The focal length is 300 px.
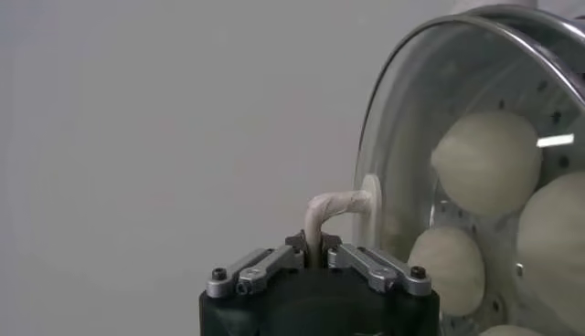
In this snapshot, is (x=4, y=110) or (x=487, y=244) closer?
(x=487, y=244)

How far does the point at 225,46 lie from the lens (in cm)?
48.4

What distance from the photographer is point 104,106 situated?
468 mm

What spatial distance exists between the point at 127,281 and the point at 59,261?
0.11m

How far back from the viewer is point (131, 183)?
0.47 meters

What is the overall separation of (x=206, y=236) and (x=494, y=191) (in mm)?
399

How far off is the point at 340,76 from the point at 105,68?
14.69 inches

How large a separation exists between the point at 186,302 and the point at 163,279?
52 mm

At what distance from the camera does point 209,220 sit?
0.48 m

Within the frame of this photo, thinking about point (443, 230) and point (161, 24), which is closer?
point (443, 230)

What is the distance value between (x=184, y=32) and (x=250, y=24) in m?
0.11

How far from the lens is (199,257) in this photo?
1.553 feet

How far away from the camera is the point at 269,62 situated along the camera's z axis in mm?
485

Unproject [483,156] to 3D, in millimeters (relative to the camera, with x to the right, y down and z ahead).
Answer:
(126, -8, 197)

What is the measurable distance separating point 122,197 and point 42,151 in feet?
0.47

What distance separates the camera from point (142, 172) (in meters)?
0.47

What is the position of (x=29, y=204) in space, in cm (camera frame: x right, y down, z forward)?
(-40.6, 5.3, 45.6)

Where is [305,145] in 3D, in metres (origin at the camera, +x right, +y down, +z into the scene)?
(0.019, -0.038, 0.484)

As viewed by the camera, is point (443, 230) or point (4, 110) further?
point (4, 110)

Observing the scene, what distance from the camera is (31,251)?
455 millimetres

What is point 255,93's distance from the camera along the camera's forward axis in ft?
1.59
